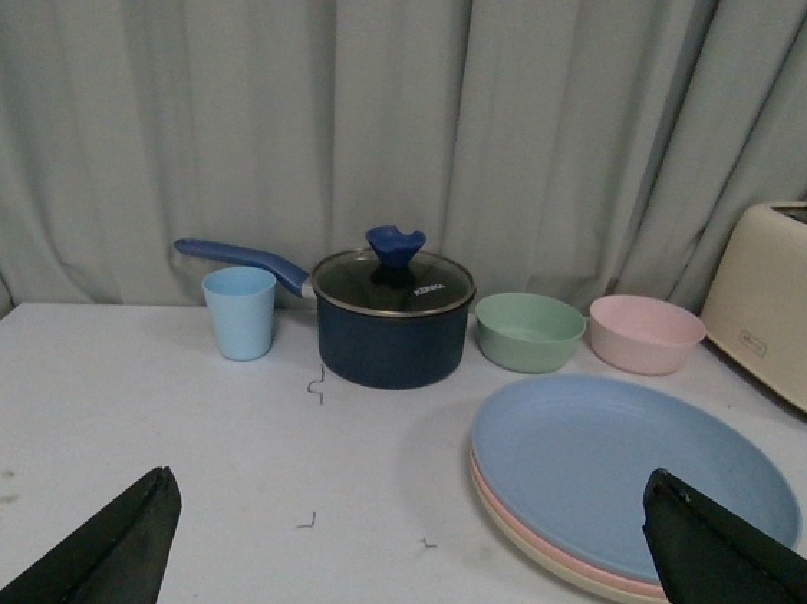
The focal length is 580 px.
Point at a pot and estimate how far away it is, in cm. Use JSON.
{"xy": [391, 343], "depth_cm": 54.7}
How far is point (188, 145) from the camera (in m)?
0.601
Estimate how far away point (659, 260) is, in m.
0.666
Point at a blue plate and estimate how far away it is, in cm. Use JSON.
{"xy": [569, 448], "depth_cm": 49.1}
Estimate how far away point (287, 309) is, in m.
0.727
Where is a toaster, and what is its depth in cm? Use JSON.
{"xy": [754, 312], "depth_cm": 59.5}
